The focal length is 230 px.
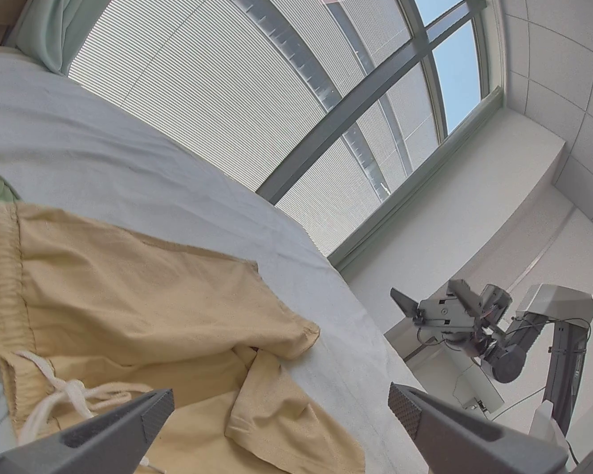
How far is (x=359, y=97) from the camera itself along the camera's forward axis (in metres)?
1.400

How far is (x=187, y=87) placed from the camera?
3.077ft

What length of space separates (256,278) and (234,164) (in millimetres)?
1052

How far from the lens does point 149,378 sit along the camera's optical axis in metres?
0.152

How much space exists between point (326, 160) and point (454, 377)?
97.84 inches

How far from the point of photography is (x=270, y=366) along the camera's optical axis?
0.902 ft

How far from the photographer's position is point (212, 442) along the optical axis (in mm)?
151

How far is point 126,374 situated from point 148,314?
0.056 metres

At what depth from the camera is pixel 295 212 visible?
1715mm

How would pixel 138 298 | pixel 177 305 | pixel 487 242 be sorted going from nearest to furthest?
pixel 138 298
pixel 177 305
pixel 487 242

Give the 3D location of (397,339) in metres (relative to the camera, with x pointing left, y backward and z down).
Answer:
(-1.142, -2.295, 1.095)

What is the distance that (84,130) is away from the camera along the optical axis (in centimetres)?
38.0

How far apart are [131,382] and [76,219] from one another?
0.173 metres

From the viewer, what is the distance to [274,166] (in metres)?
1.530

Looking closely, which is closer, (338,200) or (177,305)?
(177,305)

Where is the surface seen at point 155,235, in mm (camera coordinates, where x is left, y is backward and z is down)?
(223, -330, -8)

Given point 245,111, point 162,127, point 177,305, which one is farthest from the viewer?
point 245,111

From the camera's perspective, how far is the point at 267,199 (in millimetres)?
1518

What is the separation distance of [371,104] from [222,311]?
1.592 m

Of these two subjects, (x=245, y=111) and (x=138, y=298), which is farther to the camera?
(x=245, y=111)

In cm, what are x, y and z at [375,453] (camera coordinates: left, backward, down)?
(-15.3, -29.1, 37.6)

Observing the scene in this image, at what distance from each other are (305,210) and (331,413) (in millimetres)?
1524

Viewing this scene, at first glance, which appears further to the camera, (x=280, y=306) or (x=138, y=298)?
(x=280, y=306)
